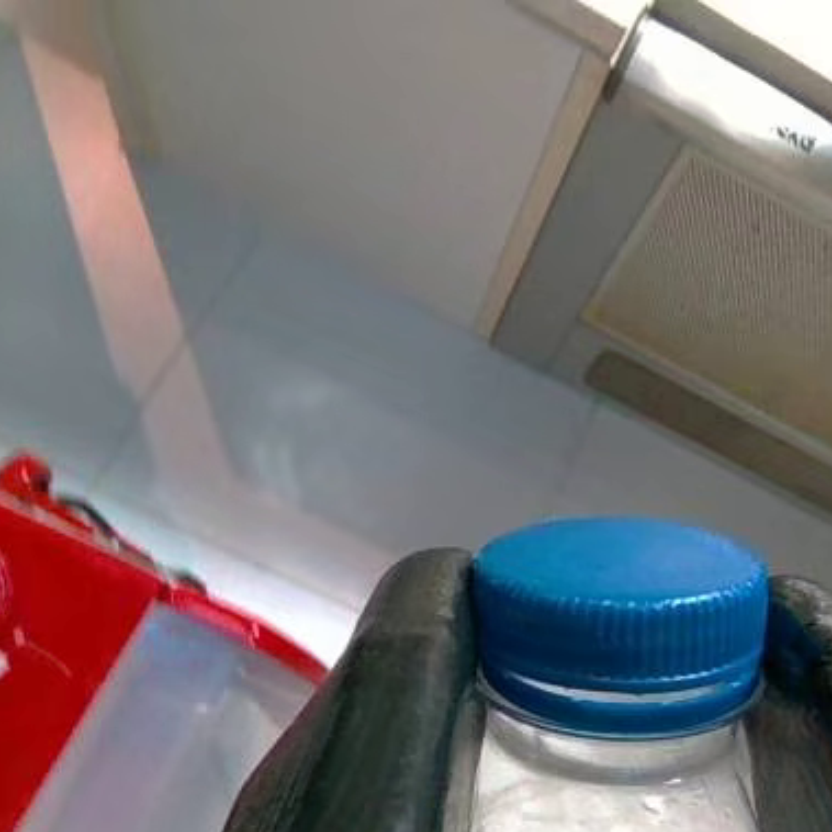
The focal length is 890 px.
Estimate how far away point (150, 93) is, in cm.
56.6
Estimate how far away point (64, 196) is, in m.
0.639
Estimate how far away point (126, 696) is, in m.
0.347
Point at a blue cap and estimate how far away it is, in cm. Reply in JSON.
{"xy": [620, 626], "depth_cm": 7.3}
